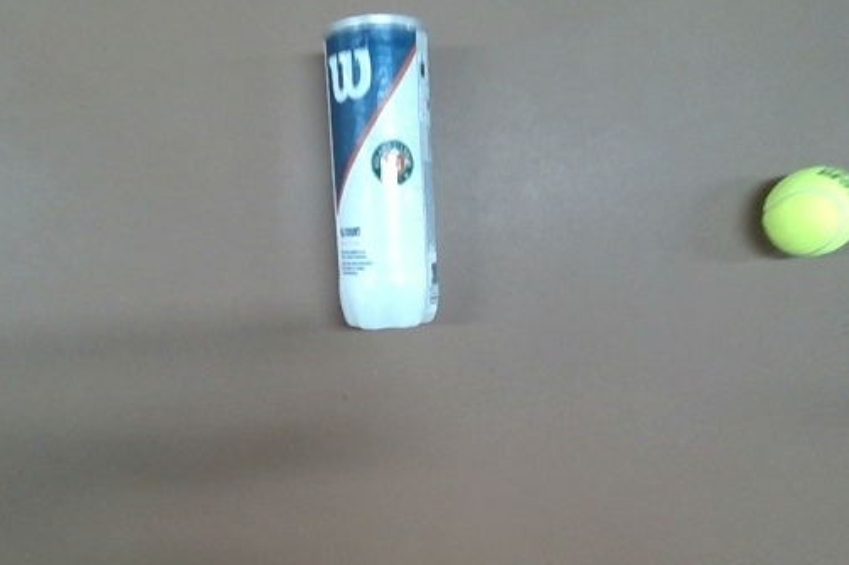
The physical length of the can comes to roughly 21.0 cm.
